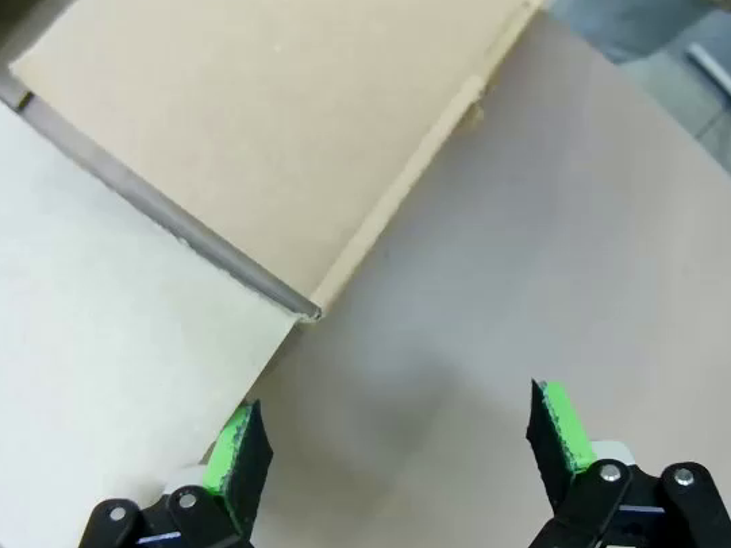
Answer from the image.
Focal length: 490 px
Operator: Okay, how far behind the box at (x=281, y=103) does the surface at (x=400, y=496) sit?
A. 160 millimetres
B. 102 millimetres
Robot: B. 102 millimetres
Operator: What's the distance from my viewpoint to the surface at (x=623, y=358)?
A. 547 millimetres
B. 264 millimetres
Robot: B. 264 millimetres
Operator: How far does the surface at (x=92, y=358) sit from the box at (x=281, y=103)?
A. 58 millimetres
B. 96 millimetres
Robot: B. 96 millimetres
Operator: Check whether the surface at (x=92, y=358) lies at a greater depth than the surface at (x=464, y=274).
A. No
B. Yes
Robot: A. No
Operator: How far away does the surface at (x=723, y=338) sit from the point where this was shot?
A. 66 millimetres
B. 274 millimetres
C. 135 millimetres
Robot: B. 274 millimetres
